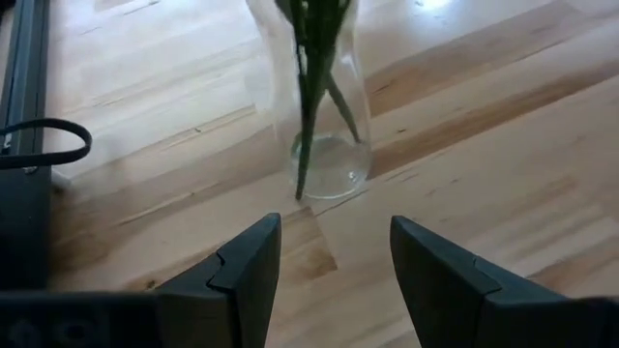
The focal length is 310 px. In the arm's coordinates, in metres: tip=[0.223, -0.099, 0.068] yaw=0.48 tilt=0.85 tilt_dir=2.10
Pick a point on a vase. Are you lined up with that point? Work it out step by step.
Vase: at (334, 175)
Going straight down, the gripper lands at: (337, 275)
Offset right in the image ≈ 0.000 m
Offset up in the image ≈ 0.065 m
Image right, in the arm's axes = (cos(yaw), sin(yaw)) = (cos(0.48), sin(0.48)) = (0.887, 0.462)
Image up, in the arm's axes = (-sin(yaw), cos(yaw)) = (-0.462, 0.887)
Move = offset right × image right + offset up × image up = 0.000 × (0.887, 0.462) + 0.065 × (-0.462, 0.887) = (-0.030, 0.058) m
Target = tip + move = (0.223, -0.099) + (-0.030, 0.058) = (0.193, -0.041) m
Length of the move = √((-0.030)² + 0.058²) = 0.065 m
Lined up (within 0.02 m)? 0.065 ≥ 0.02, so no
